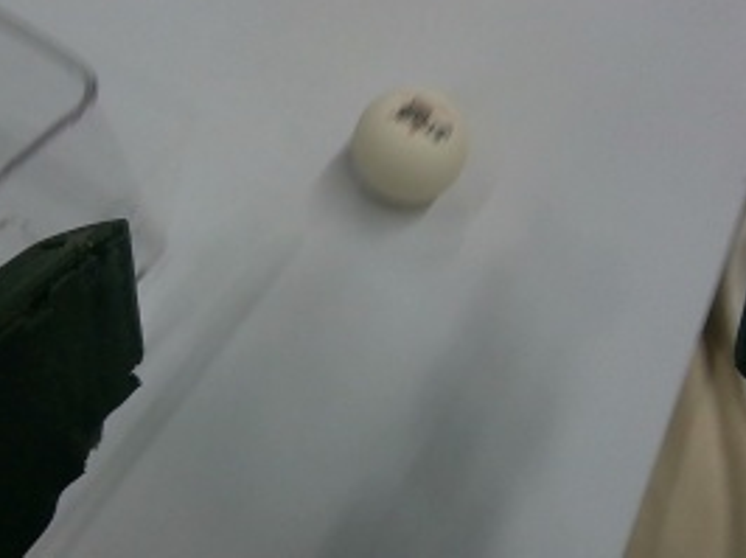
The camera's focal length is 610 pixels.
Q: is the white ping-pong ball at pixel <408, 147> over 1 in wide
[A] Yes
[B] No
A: A
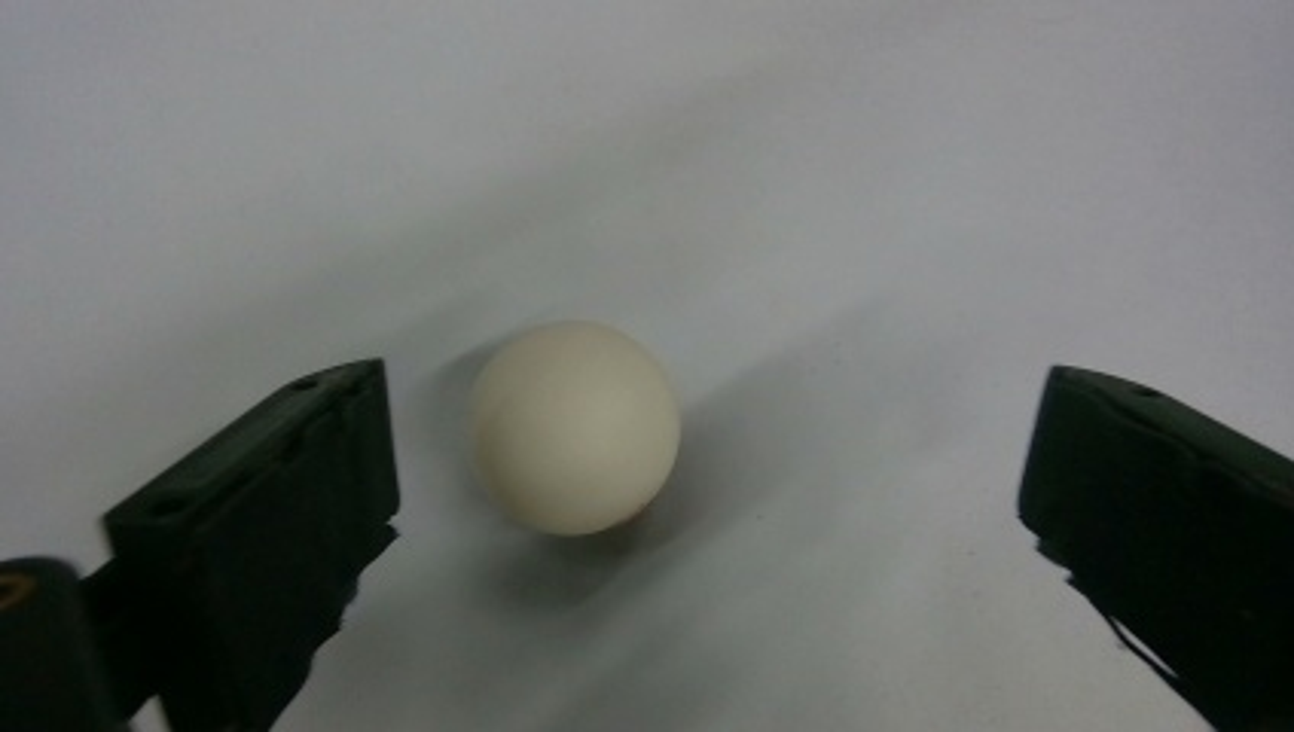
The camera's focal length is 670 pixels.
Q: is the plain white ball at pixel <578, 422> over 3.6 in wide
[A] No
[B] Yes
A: A
